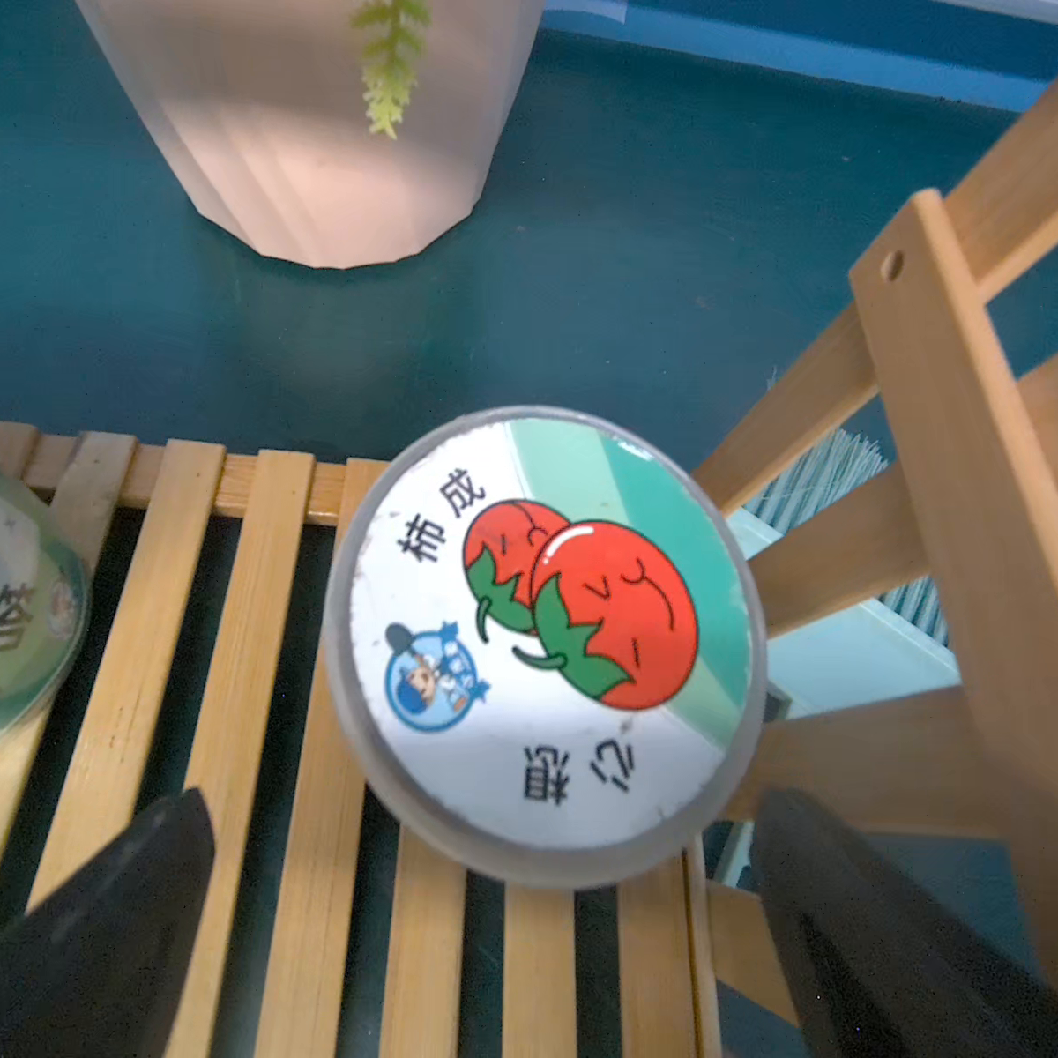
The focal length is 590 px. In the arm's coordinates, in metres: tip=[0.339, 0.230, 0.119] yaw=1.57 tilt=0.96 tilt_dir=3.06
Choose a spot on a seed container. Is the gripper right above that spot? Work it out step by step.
Seed container: at (544, 642)
Going straight down, the gripper lands at: (479, 836)
Offset right in the image ≈ 0.011 m
Offset up in the image ≈ 0.030 m
Image right, in the arm's axes = (cos(yaw), sin(yaw)) = (cos(1.57), sin(1.57)) = (0.001, 1.000)
Image up, in the arm's axes = (-sin(yaw), cos(yaw)) = (-1.000, 0.001)
Move = offset right · image right + offset up · image up = 0.011 · (0.001, 1.000) + 0.030 · (-1.000, 0.001) = (-0.030, 0.011) m
New position = tip + move = (0.339, 0.230) + (-0.030, 0.011) = (0.309, 0.241) m
Length of the move = √((-0.030)² + 0.011²) = 0.032 m
Lined up (within 0.02 m)? 0.032 ≥ 0.02, so no
